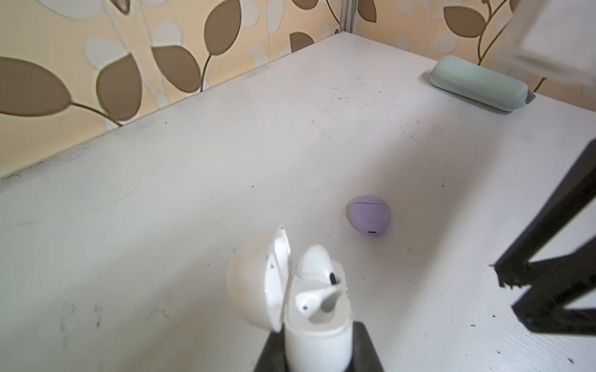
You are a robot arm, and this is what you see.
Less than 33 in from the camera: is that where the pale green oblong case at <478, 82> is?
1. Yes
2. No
1. Yes
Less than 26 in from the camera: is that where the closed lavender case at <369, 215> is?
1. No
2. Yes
2. Yes
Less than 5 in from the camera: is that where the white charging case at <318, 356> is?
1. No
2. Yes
2. Yes
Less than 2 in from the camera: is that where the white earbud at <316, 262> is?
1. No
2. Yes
1. No
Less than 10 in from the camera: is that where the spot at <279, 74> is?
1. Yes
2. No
2. No
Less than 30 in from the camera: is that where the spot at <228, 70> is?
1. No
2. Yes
2. Yes
